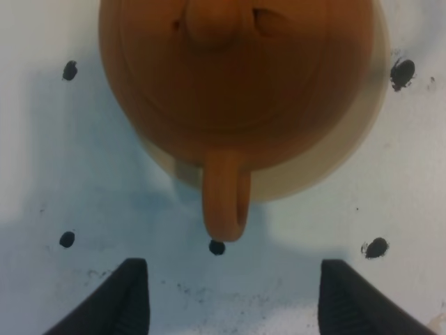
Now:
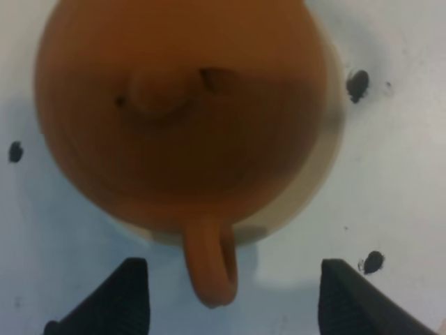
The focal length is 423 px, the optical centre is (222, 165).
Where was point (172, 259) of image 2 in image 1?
[188, 201]
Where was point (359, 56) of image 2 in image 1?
[411, 46]
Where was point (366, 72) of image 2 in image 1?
[413, 63]
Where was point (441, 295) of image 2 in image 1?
[436, 295]
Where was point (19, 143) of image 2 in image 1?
[74, 63]
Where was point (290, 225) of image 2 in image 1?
[305, 195]
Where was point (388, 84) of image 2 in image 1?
[432, 79]
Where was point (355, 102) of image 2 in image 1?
[396, 90]
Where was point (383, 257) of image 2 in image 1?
[388, 245]
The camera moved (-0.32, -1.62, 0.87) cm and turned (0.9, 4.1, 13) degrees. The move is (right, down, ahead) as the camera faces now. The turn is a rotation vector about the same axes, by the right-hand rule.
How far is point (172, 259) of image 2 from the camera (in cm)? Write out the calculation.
In image 1: (188, 201)
Lens distortion: small
With the camera's turn undone = (188, 201) rotated by (-0.9, -4.1, -13) degrees = (167, 218)
Shift in y = 218 - 259 = -41 px
Pixels from centre = 218 - 165 = 53 px
Depth = (focal length * move down - pixels from centre * move ahead) / shift = (423 * (-1.62) - 53 * 0.87) / (-41) = (-685.26 - 46.11) / (-41) = -731.37 / (-41) = 17.8 cm
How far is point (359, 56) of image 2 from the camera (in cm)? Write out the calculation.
In image 1: (411, 46)
Lens distortion: small
With the camera's turn undone = (411, 46) rotated by (-0.9, -4.1, -13) degrees = (346, 21)
Shift in y = 21 - 56 = -35 px
Pixels from centre = 21 - 165 = -144 px
Depth = (focal length * move down - pixels from centre * move ahead) / shift = (423 * (-1.62) - (-144) * 0.87) / (-35) = (-685.26 - (-125.28)) / (-35) = -559.98 / (-35) = 16.0 cm
